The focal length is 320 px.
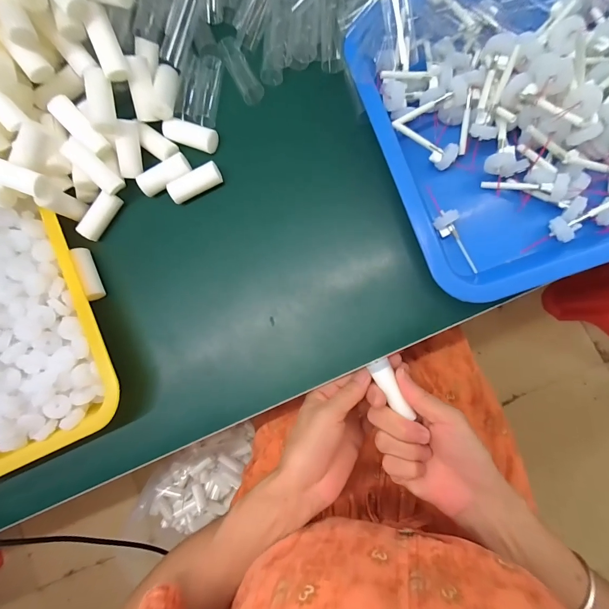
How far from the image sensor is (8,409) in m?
0.29

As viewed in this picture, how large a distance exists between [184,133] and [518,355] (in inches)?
44.31

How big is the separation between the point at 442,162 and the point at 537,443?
1.11 metres

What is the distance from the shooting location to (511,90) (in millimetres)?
236

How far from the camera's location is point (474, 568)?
213 millimetres

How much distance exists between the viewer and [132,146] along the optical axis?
303 mm

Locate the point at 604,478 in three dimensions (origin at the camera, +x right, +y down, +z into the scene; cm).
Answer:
(84.3, 49.0, 89.4)

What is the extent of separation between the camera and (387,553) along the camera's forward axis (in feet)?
0.74

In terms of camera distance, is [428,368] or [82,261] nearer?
[82,261]

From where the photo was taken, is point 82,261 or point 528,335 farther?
point 528,335

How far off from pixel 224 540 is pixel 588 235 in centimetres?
38.9

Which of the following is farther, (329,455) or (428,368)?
(428,368)

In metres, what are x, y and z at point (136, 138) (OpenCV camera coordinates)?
(-0.160, -0.158, 0.304)

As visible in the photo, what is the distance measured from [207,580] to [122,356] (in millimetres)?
216

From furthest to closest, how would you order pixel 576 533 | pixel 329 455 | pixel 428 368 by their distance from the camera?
pixel 576 533 > pixel 428 368 > pixel 329 455

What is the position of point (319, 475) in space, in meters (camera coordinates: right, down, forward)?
(0.012, 0.137, 0.255)

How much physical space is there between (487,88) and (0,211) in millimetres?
447

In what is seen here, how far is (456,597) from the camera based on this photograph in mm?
194

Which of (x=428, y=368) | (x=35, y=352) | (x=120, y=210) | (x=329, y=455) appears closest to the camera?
(x=329, y=455)

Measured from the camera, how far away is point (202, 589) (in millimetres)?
272

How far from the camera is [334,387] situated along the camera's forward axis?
294mm

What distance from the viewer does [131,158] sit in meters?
0.31

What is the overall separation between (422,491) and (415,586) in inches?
2.86
